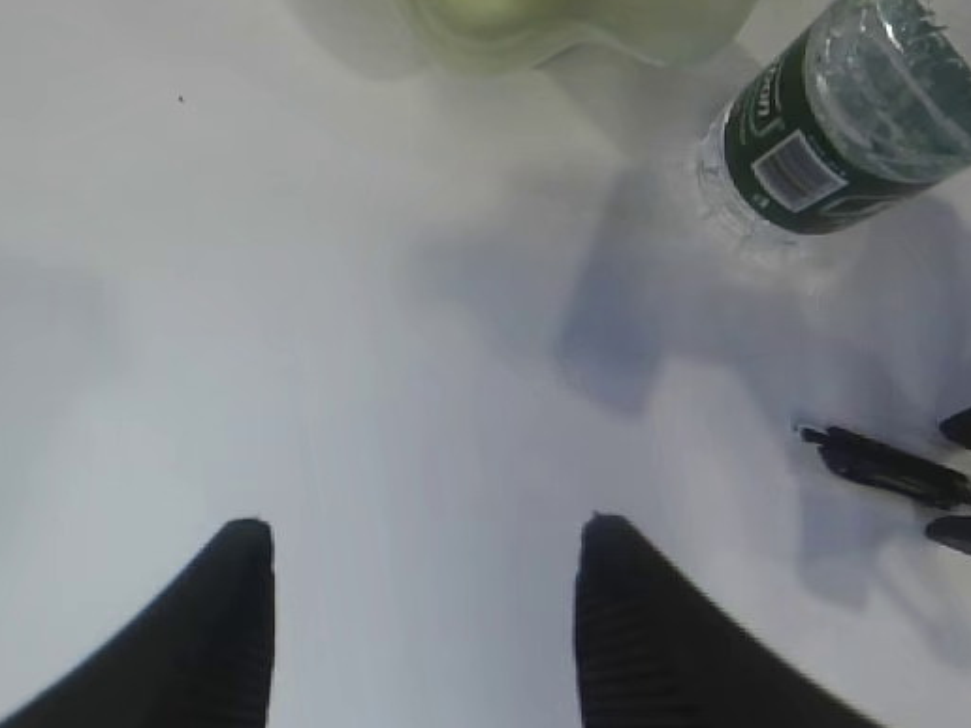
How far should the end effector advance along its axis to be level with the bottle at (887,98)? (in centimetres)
14.4cm.
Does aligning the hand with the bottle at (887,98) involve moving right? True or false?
True.
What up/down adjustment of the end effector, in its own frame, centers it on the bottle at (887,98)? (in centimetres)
Up by 4.5cm.
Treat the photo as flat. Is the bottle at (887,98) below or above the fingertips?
Above.
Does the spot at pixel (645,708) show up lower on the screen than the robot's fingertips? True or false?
True.
